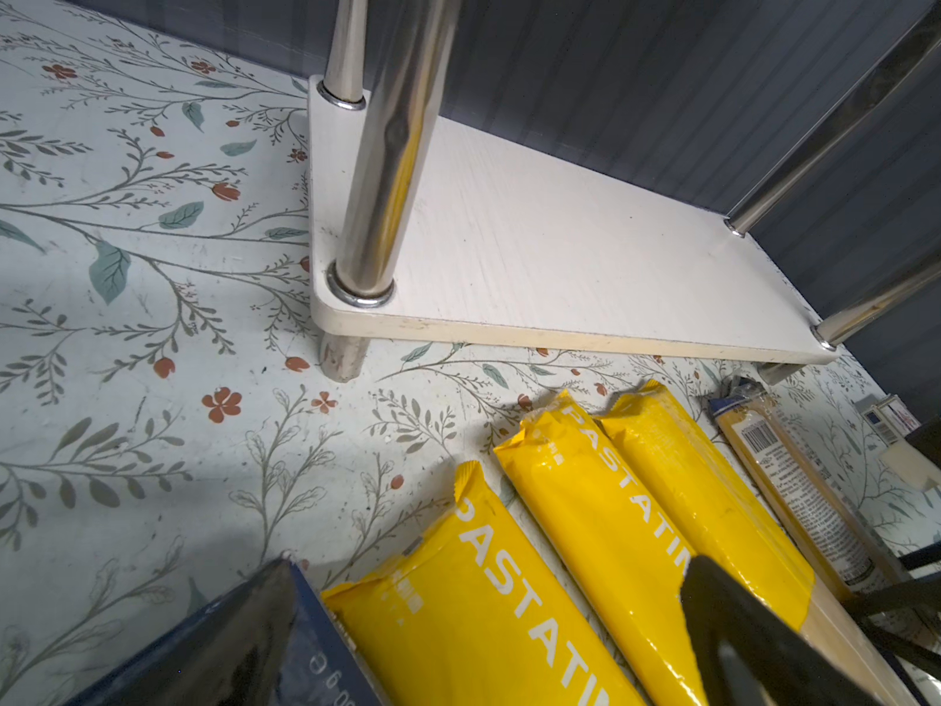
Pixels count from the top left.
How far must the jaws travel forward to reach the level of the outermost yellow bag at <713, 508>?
12.4 centimetres
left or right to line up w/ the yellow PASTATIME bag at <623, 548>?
right
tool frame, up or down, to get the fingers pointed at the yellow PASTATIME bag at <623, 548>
down
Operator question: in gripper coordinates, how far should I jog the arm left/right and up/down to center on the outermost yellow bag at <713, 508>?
14.8 centimetres to the right and 11.1 centimetres down
